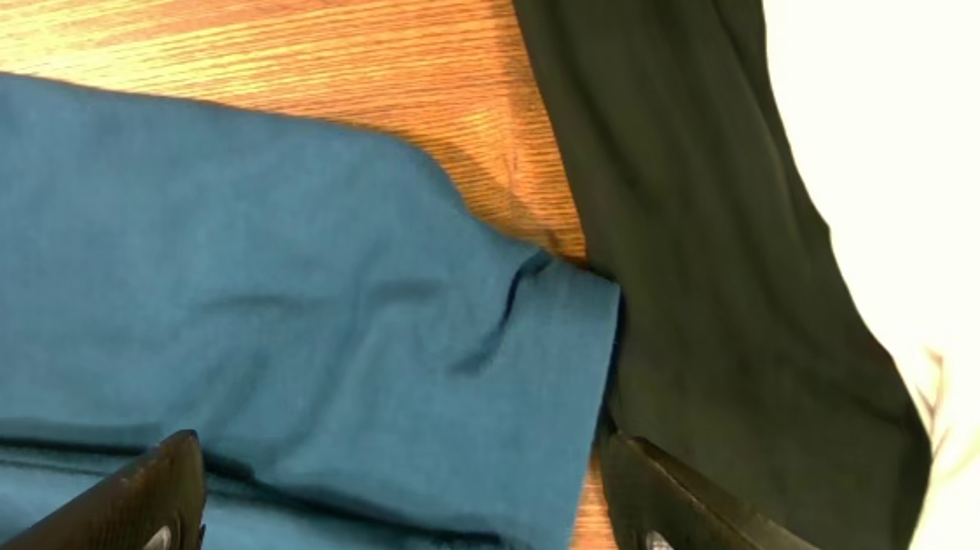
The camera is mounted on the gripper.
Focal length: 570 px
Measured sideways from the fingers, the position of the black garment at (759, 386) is 128 mm right.
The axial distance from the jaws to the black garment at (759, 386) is 101 mm.
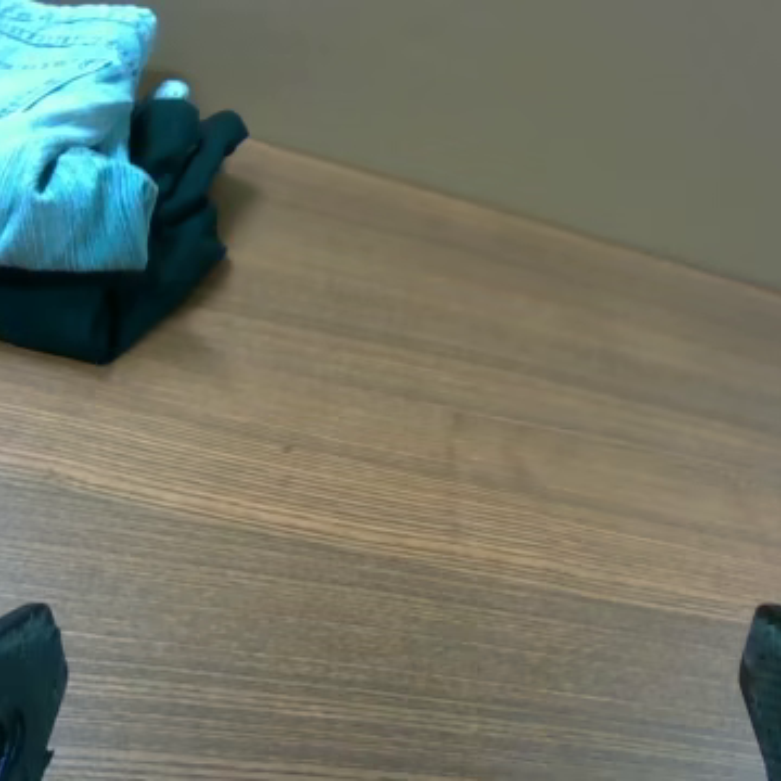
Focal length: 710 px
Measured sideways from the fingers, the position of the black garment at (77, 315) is 142 mm left.
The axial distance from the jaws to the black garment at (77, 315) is 213 mm.
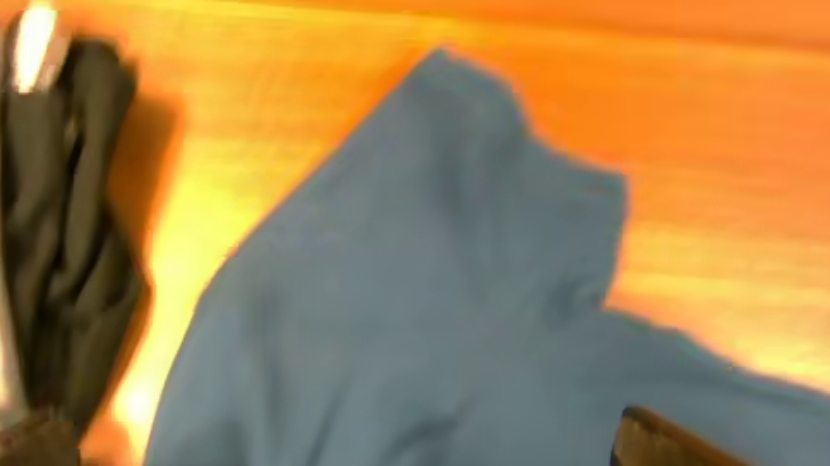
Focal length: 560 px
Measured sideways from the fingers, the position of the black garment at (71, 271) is 137 mm left.
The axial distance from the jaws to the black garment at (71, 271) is 167 mm.
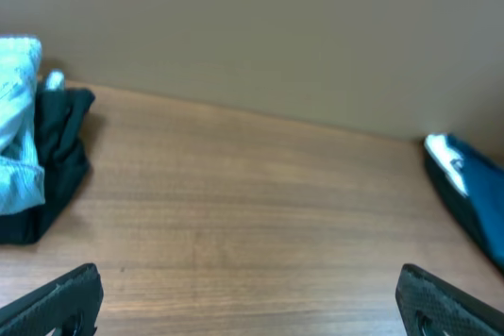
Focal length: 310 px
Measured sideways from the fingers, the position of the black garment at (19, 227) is 223 mm left.
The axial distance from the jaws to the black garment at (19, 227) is 166 mm.
